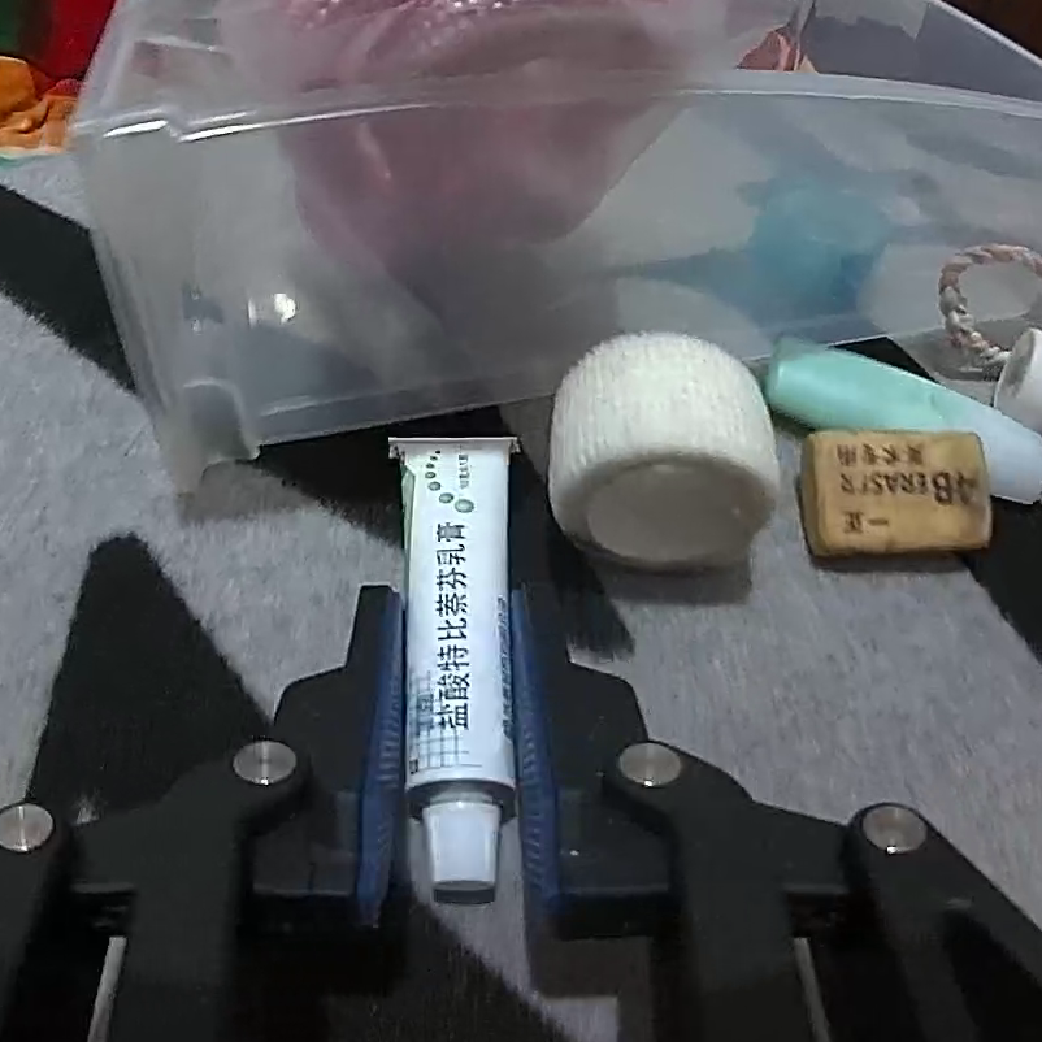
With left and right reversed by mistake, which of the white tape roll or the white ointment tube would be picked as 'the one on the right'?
the white ointment tube
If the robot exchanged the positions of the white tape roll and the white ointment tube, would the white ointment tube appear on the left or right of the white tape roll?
right
